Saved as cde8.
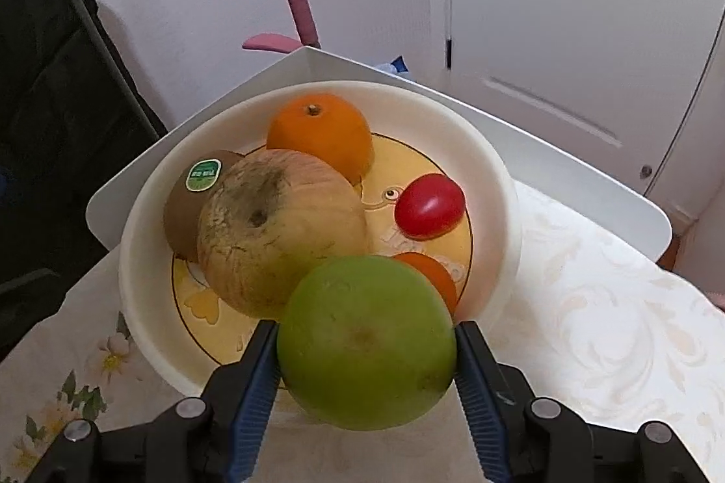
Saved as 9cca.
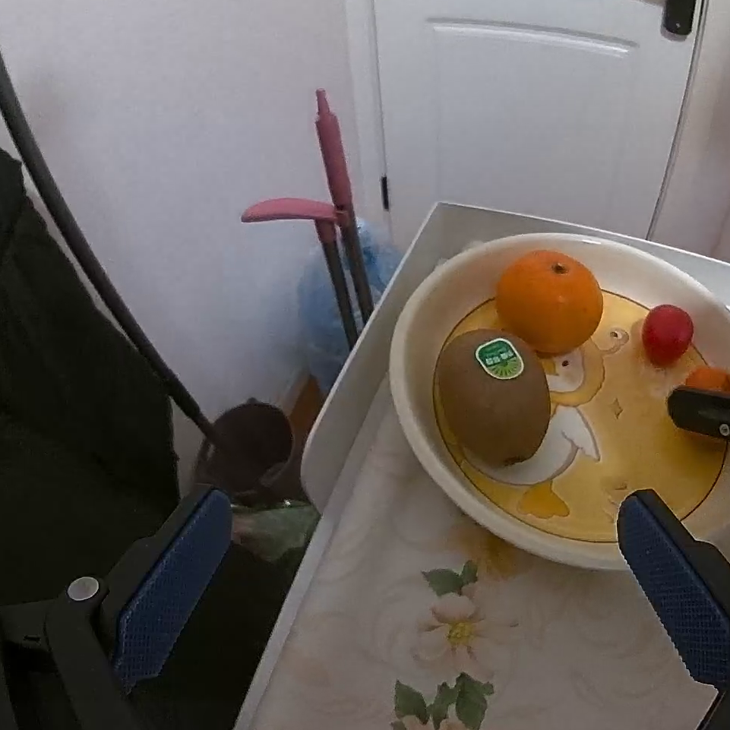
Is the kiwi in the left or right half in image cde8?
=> left
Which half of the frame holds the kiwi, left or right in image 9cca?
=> right
